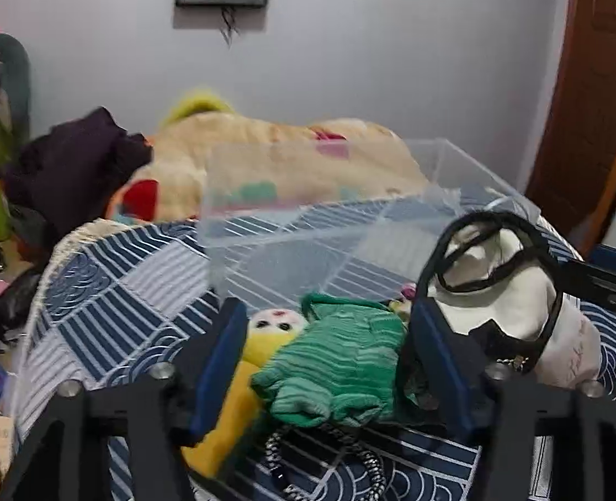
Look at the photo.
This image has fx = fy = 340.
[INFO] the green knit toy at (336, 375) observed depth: 14.3 cm
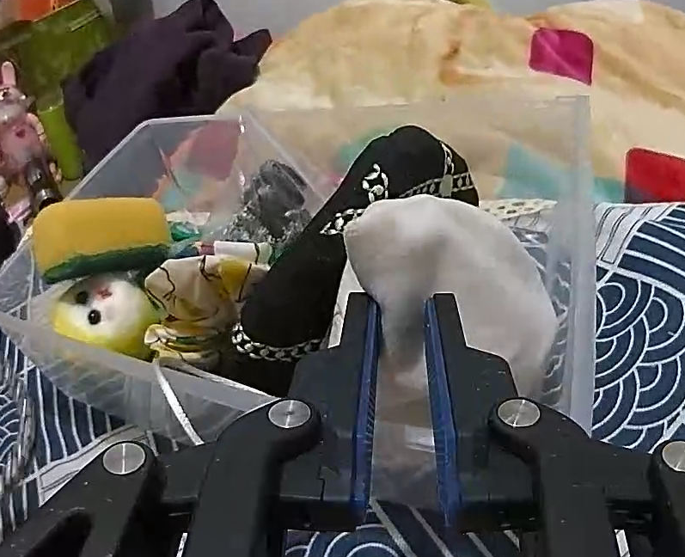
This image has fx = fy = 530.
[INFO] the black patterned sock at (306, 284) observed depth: 16.1 cm
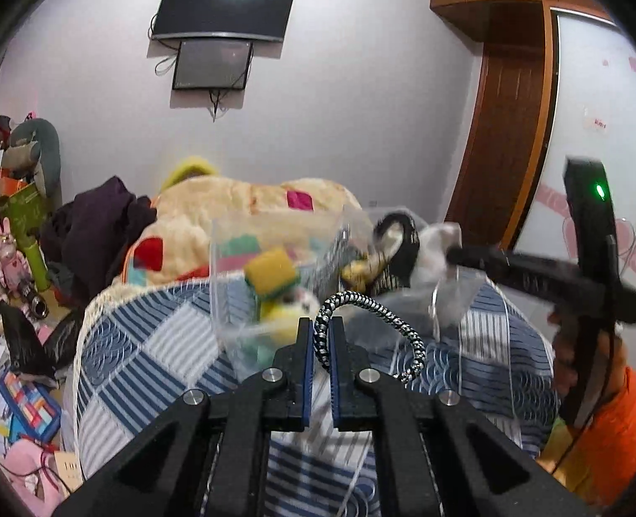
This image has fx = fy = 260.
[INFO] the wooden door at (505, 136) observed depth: 151.0 cm
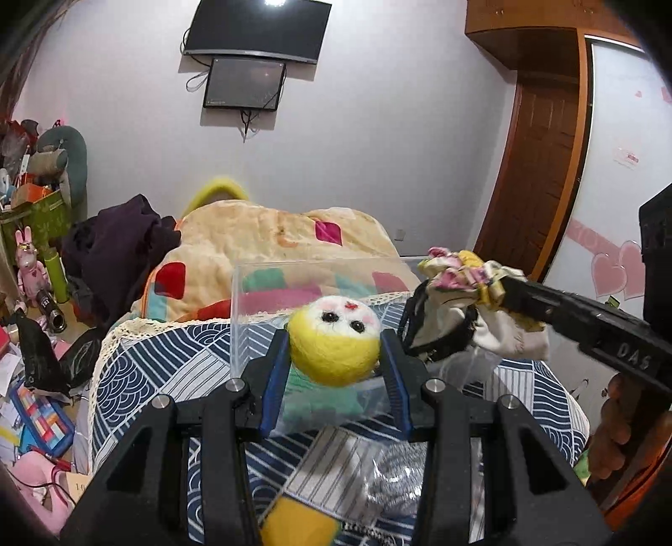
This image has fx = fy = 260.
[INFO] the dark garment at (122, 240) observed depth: 44.3 cm
